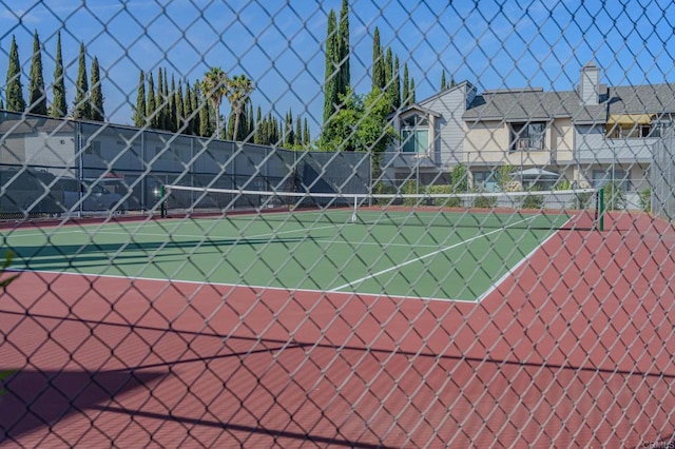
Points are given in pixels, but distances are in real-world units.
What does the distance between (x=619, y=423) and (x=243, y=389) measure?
225cm

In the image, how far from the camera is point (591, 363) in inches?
178

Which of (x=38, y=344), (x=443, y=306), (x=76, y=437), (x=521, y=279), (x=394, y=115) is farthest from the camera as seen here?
(x=521, y=279)

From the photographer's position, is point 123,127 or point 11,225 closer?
point 123,127

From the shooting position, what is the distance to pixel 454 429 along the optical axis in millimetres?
3605

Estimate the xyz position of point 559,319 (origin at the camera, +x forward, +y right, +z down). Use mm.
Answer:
(6473, 2201, 946)

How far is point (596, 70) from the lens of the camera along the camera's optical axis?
3.59 meters

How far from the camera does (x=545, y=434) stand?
11.5ft

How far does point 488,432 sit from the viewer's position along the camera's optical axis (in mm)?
3562

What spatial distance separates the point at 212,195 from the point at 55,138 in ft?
69.3

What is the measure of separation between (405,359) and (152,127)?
3.37m

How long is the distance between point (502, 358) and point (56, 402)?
314 cm

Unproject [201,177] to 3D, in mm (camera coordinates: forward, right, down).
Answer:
(22656, -4703, -1629)

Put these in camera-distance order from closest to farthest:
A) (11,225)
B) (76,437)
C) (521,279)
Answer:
(76,437) → (521,279) → (11,225)

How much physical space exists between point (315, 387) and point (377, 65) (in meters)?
2.34

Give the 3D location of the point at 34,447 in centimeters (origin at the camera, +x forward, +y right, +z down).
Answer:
(323, -150, 110)

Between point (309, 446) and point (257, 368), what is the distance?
1.41 meters

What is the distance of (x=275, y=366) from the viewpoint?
471 centimetres

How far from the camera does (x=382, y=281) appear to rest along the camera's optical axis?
8617 millimetres

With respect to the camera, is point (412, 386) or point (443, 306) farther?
point (443, 306)

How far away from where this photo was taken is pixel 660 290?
27.6 feet

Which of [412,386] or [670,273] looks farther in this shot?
[670,273]

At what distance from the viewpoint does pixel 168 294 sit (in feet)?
24.5
